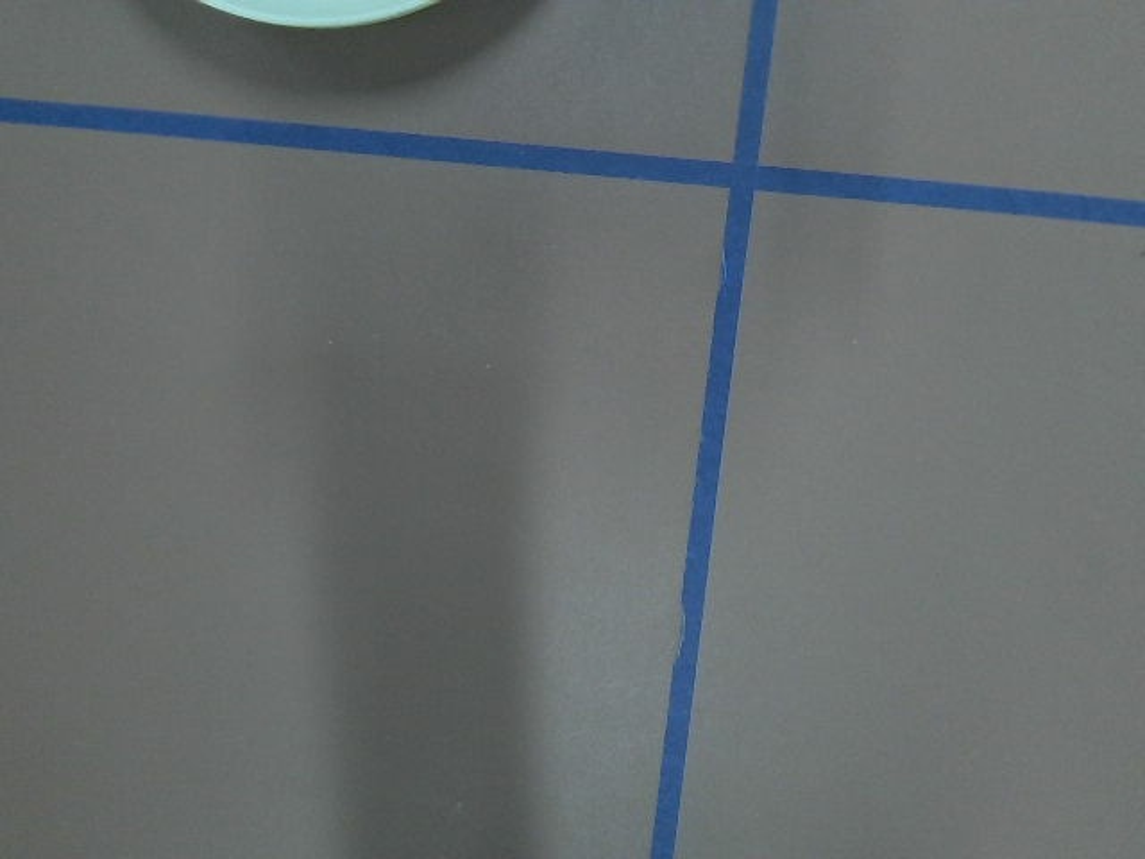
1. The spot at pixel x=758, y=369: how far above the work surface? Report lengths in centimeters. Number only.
0.0
